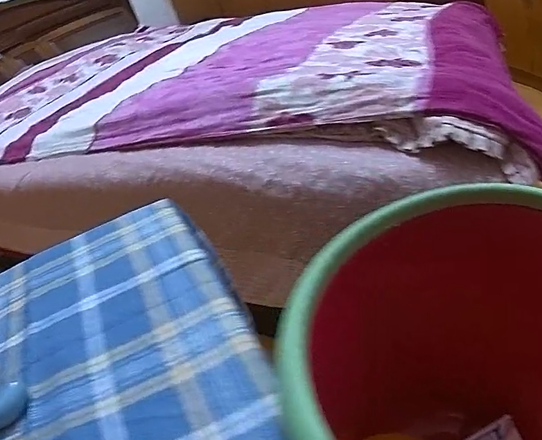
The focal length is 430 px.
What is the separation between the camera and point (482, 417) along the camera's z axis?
14.17 inches

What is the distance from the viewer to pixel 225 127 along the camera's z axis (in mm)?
749

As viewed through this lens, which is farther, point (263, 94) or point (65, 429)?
point (263, 94)

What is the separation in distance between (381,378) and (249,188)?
16.71 inches

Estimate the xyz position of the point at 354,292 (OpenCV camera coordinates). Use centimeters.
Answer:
(5.2, 4.2, 25.9)

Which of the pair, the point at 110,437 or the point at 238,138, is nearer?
the point at 110,437

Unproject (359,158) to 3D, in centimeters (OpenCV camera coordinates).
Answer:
(13.3, -9.6, 62.5)

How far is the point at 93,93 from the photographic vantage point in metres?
1.394

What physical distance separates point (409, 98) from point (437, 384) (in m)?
0.404

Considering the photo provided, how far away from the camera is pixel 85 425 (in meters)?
0.200

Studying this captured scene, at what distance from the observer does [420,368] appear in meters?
0.338

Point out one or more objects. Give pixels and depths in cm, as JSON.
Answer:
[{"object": "green-rimmed red bin", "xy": [304, 409], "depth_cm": 16.1}]

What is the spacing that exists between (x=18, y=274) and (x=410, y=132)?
0.539 m

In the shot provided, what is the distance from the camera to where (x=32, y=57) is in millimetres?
1999

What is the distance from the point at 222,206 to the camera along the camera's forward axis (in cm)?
72.3

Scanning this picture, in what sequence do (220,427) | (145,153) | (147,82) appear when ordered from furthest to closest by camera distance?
(147,82), (145,153), (220,427)

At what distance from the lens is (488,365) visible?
0.332m

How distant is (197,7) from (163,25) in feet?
0.995
